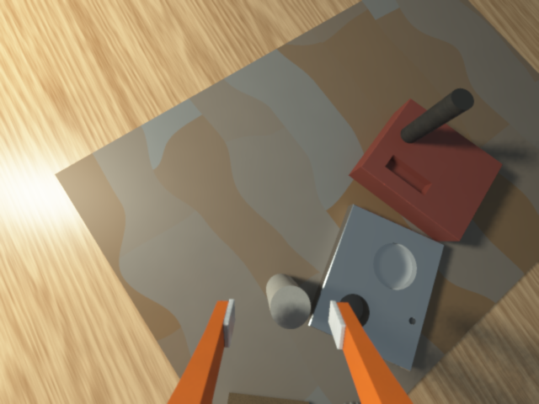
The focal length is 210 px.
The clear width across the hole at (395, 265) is 35 millimetres.
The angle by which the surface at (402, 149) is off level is 0 degrees.
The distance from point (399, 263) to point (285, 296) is 105 millimetres.
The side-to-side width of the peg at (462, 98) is 14 millimetres.
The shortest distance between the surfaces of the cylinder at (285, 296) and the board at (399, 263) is 14 millimetres.
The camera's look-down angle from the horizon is 79 degrees.
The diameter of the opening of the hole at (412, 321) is 5 millimetres.
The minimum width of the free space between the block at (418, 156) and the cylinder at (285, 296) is 97 millimetres.
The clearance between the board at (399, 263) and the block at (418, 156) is 3 millimetres.
